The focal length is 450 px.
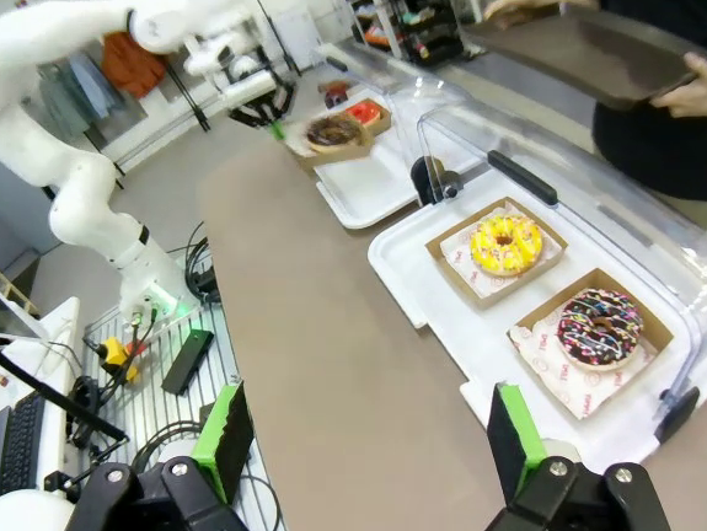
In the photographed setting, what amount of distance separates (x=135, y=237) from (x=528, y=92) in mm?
2412

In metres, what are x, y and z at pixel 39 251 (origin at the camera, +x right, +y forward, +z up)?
(-3.028, 3.554, 0.140)

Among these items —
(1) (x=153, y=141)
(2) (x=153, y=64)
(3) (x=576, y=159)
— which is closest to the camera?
(3) (x=576, y=159)

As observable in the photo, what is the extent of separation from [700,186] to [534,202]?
283 millimetres

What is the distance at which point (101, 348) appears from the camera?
2.852ft

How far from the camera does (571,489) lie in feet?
0.286

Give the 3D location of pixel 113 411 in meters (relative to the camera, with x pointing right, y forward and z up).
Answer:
(-0.532, 0.853, -0.324)

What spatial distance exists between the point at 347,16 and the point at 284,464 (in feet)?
13.121

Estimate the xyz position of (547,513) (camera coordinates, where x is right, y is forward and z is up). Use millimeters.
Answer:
(42, 78, -53)

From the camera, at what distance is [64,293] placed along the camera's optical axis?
2.827 meters

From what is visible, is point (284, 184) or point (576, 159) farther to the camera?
point (284, 184)

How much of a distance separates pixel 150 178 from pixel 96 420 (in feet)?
10.611

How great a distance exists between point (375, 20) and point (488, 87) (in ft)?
3.255

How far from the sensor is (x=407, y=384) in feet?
1.660

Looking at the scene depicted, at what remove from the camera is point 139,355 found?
924mm

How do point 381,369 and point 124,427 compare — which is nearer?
point 381,369

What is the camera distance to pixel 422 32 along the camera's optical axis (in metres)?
2.829

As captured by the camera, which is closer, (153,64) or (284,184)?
(284,184)

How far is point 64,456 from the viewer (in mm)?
755

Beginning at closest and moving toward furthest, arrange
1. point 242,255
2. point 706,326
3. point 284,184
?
1. point 706,326
2. point 242,255
3. point 284,184

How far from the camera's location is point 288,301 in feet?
2.211

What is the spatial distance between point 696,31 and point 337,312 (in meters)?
0.625

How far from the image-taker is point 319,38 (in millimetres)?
3659
